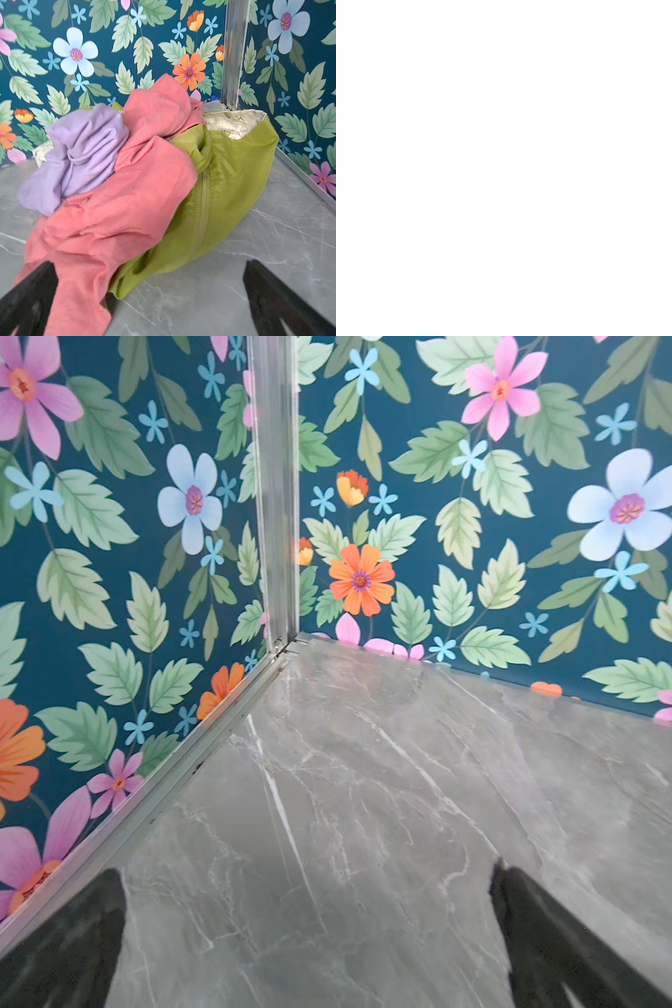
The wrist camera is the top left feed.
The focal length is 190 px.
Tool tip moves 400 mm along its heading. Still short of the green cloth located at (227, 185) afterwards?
No
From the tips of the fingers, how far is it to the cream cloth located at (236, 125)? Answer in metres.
0.360 m
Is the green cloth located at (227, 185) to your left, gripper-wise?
No
